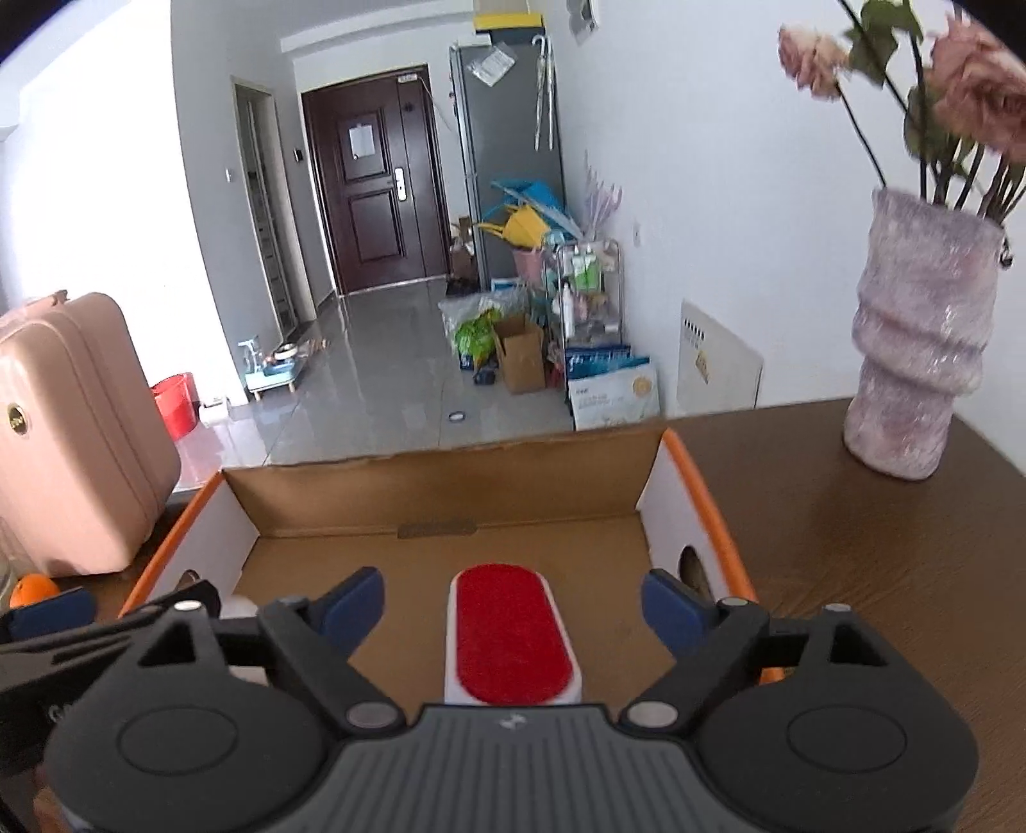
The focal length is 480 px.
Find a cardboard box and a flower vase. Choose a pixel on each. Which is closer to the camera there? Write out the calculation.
Cardboard box: at (521, 354), depth ≈ 201.6 cm
Flower vase: at (914, 362), depth ≈ 26.3 cm
Comparison: 26.3 < 201.6
Answer: flower vase
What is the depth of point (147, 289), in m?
1.91
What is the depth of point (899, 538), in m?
0.27
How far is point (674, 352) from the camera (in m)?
1.36
